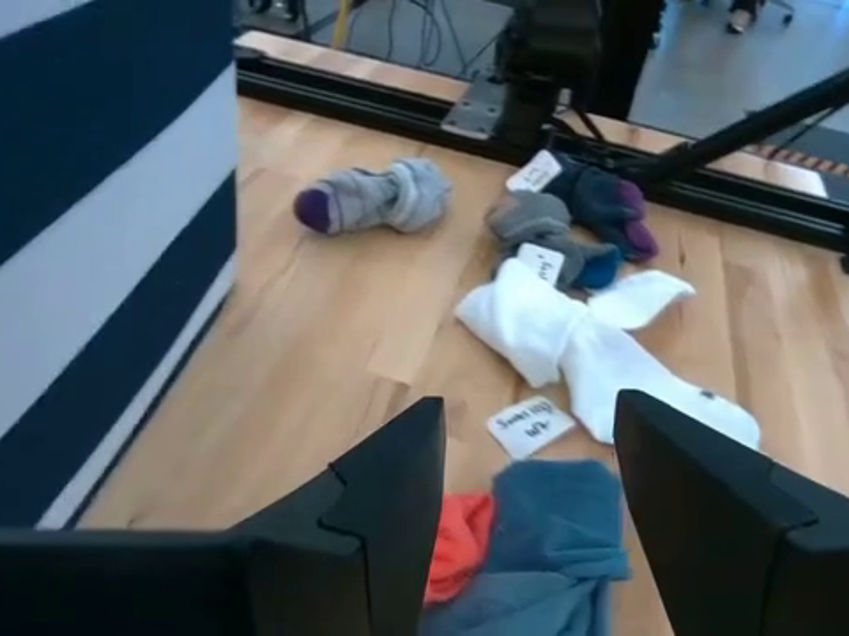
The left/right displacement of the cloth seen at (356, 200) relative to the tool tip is 10.8 centimetres left.
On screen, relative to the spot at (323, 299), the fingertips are lower.
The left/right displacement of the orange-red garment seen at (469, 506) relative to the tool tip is 1.4 centimetres left.
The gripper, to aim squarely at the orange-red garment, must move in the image down.
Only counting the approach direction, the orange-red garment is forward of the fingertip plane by 14.6 centimetres.
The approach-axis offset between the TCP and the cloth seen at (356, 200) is 36.8 centimetres.
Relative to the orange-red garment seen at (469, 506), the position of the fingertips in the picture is higher.
